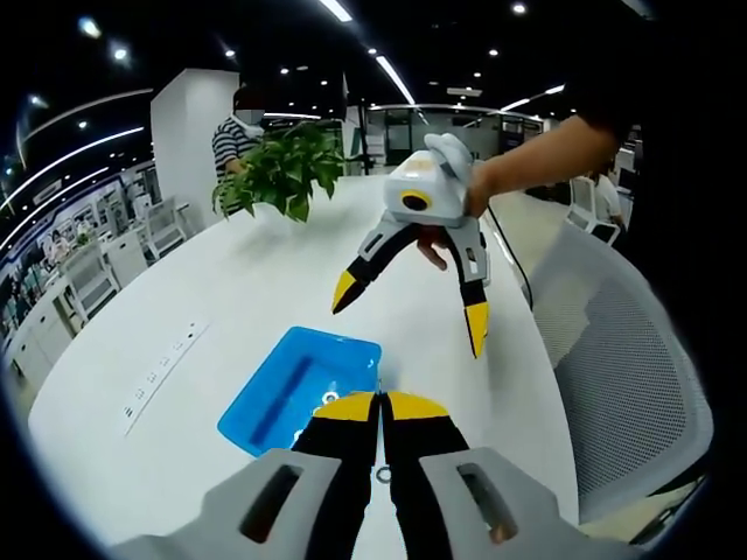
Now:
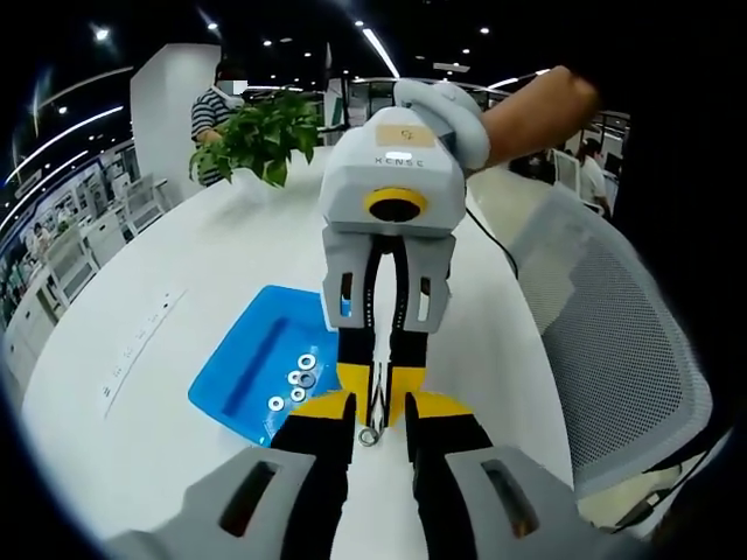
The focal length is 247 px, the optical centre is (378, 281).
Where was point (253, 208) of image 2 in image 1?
[276, 240]
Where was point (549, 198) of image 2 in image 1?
[565, 230]
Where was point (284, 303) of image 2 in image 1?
[309, 344]
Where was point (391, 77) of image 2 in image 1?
[406, 104]
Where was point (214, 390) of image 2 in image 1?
[242, 421]
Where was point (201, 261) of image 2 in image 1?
[226, 294]
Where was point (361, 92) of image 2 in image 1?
[377, 119]
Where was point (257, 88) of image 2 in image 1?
[275, 115]
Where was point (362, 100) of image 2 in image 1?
[379, 128]
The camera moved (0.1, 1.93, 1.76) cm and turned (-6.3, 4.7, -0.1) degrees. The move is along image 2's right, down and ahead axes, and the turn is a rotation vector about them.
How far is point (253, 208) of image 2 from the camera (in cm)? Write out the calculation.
Match in image 1: (276, 240)
Lens distortion: too large to triangulate
Depth: about 64.9 cm
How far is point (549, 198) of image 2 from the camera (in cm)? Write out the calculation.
Match in image 1: (565, 230)
Lens distortion: too large to triangulate
Depth: about 34.8 cm
